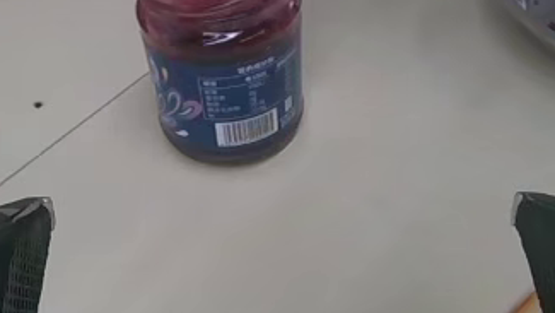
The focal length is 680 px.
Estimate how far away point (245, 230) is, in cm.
24.2
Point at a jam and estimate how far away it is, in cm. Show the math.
Pixel: (221, 40)
Endpoints: (143, 41), (298, 34)
Size in the image = √((298 - 143)² + (41 - 34)²) = 155 px
Physical size ≈ 5.3 cm
Distance = focal length · physical size / size in the image = 680 · 5.3 / 155 = 23.3 cm
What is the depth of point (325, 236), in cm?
23.7
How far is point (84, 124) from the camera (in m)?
0.287
